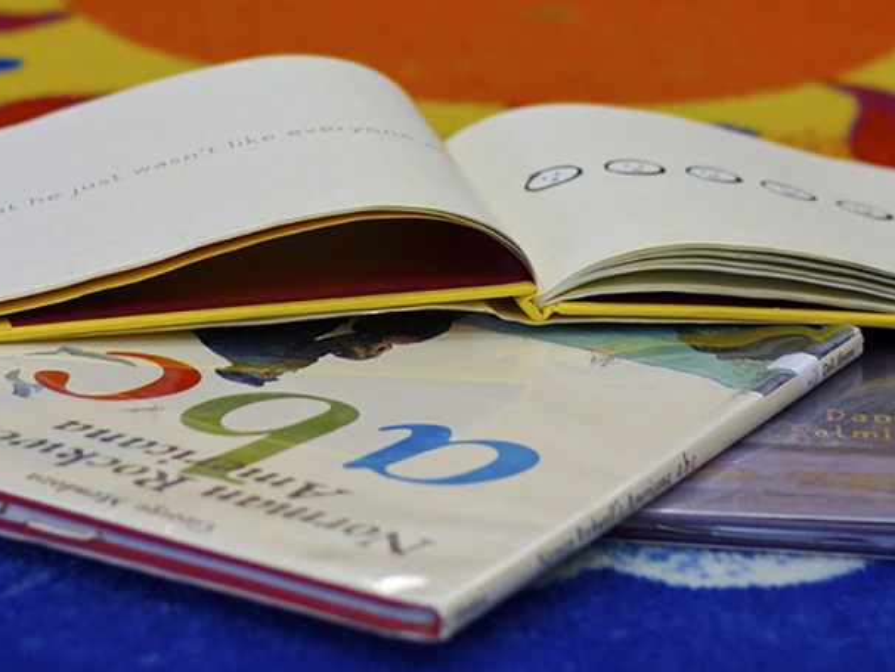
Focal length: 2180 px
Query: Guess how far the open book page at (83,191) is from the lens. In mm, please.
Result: Depth: 744 mm.
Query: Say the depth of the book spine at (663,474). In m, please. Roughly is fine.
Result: Roughly 0.62 m from the viewpoint.
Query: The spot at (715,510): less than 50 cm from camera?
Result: No.
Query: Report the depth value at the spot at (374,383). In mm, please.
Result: Looks like 681 mm.
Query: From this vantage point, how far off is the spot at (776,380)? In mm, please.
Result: About 679 mm from the camera.
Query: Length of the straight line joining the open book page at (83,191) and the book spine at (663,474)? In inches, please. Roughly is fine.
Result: Roughly 9 in in a straight line.
